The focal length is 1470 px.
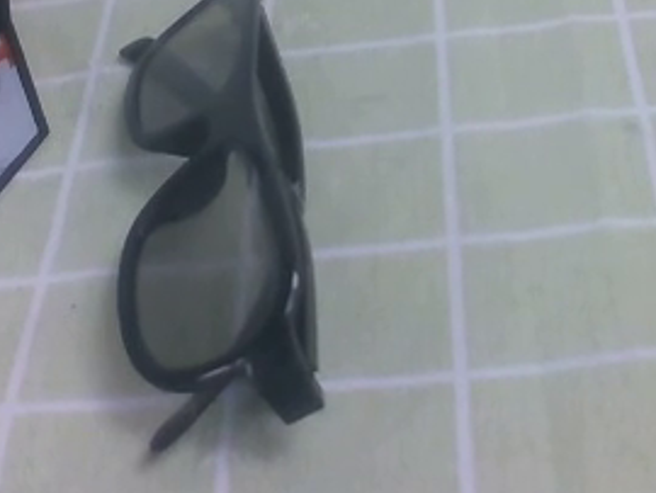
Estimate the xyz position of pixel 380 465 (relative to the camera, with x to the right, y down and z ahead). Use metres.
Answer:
(0.011, 0.045, 0.307)

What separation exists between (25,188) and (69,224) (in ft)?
0.07

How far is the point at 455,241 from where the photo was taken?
0.35 m

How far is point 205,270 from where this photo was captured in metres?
0.35

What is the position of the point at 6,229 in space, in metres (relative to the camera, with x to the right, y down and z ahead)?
(-0.082, -0.004, 0.377)

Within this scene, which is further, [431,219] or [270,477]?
[431,219]

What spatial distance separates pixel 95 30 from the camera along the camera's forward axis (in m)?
0.44

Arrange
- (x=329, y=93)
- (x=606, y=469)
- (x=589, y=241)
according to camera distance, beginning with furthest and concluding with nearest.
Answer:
(x=329, y=93)
(x=589, y=241)
(x=606, y=469)

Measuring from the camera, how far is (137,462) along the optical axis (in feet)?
1.04

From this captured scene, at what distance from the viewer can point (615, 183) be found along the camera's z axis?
1.173ft

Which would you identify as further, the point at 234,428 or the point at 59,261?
the point at 59,261

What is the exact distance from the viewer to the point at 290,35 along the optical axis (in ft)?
1.38

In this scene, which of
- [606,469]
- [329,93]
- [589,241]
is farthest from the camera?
[329,93]

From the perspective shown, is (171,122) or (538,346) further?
(171,122)

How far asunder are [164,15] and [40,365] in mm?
136

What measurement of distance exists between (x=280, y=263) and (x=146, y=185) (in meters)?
0.07

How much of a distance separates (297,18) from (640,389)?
16.7 centimetres

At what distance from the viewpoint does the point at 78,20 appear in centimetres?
44.1

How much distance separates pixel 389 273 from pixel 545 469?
0.07 meters

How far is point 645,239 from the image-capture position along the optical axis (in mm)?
342

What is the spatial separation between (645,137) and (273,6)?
0.12m

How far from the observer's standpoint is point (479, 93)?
38.8 centimetres

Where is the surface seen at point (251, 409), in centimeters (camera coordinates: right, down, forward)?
(-1.7, 3.5, 32.2)
